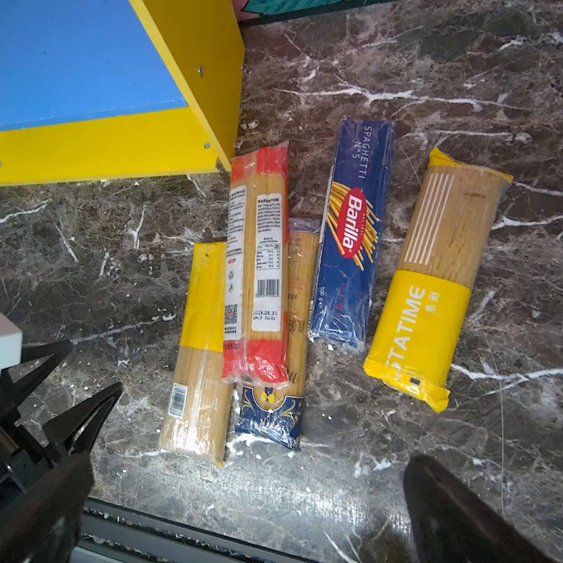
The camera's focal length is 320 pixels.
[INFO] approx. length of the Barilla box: 10.3 inches.
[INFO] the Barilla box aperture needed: 2.7 inches.
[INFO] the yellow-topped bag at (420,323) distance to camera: 13.8 inches.
